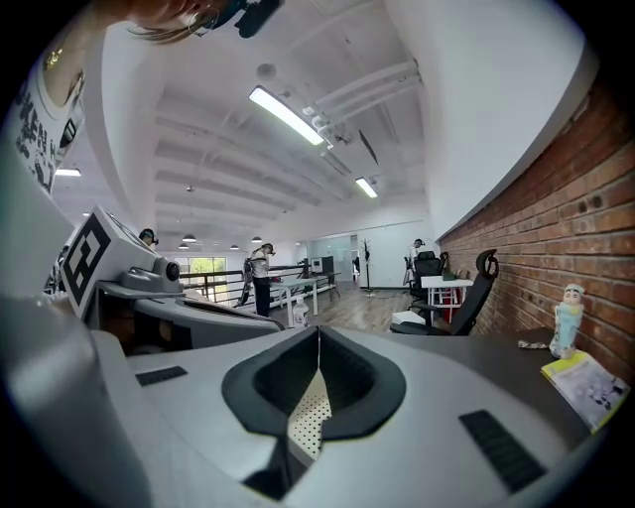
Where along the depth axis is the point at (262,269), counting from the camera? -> 250 centimetres
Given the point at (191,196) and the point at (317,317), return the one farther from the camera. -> the point at (191,196)
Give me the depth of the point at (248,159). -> 300 centimetres
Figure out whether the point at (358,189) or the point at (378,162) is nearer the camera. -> the point at (378,162)
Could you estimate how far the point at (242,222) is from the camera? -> 574 centimetres
